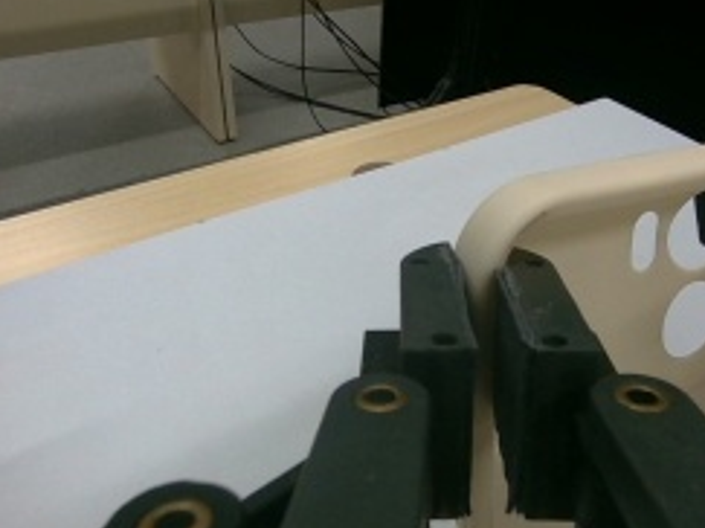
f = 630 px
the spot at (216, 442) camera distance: 287 mm.
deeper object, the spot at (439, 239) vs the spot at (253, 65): The spot at (253, 65).
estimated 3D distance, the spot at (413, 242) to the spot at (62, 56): 2312 mm.
